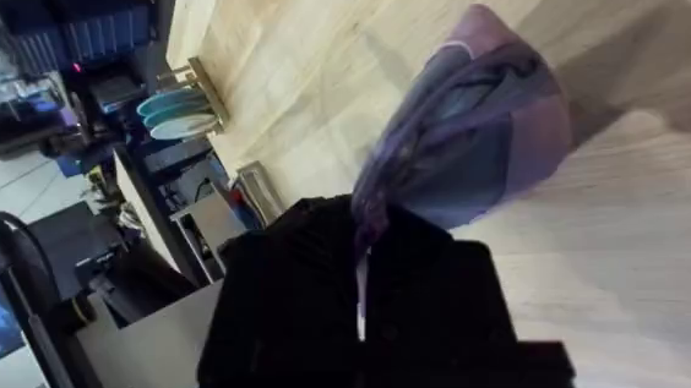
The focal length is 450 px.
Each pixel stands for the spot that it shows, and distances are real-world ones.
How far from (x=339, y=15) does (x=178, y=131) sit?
49.7 centimetres

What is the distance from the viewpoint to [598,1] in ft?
0.749

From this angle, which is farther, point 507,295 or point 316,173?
point 316,173

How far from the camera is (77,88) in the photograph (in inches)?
194.26

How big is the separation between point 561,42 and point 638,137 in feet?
0.228

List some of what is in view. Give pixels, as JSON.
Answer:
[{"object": "bag", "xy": [474, 136]}]

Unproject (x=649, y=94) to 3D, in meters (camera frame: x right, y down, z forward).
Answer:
(0.161, -0.052, 0.231)

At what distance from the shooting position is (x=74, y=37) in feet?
11.452

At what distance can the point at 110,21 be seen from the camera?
3.524 metres

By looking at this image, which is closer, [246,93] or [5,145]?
[246,93]

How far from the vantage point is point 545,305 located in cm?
37.3

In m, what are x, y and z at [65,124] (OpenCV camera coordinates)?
(-3.216, -0.807, 5.199)

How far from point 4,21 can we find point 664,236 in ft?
13.490

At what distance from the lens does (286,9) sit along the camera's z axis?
1.561 ft

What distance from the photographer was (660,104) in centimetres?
22.9

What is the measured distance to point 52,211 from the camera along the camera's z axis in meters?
5.312

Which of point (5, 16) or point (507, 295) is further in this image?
point (5, 16)

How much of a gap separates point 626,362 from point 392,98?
0.917 feet
